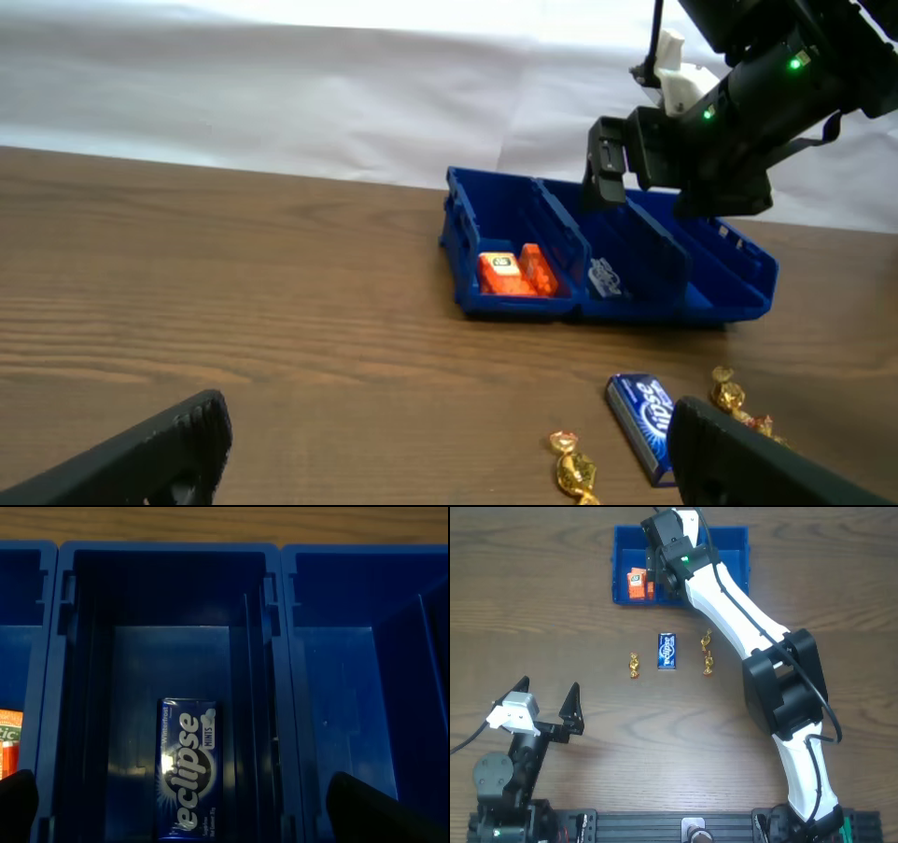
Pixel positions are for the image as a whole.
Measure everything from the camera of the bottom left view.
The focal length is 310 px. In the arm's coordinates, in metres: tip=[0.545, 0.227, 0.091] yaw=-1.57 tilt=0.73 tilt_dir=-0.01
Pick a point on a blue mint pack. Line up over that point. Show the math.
Blue mint pack: pixel (188, 768)
Going straight down, the gripper lands at: (183, 763)
Gap right in the image ≈ 0.003 m
Gap up in the image ≈ -0.002 m
Image right, in the arm's axes = (cos(yaw), sin(yaw)) = (cos(-1.57), sin(-1.57)) = (0.001, -1.000)
Image up, in the arm's axes = (-sin(yaw), cos(yaw)) = (1.000, 0.001)
Move = gap right × image right + gap up × image up = 0.003 × (0.001, -1.000) + (-0.002) × (1.000, 0.001) = (-0.002, -0.003) m
New position = tip + move = (0.545, 0.227) + (-0.002, -0.003) = (0.543, 0.224) m
Length of the move = √((-0.002)² + (-0.003)²) = 0.004 m
Already lined up (within 0.02 m)? 0.004 < 0.02, so yes
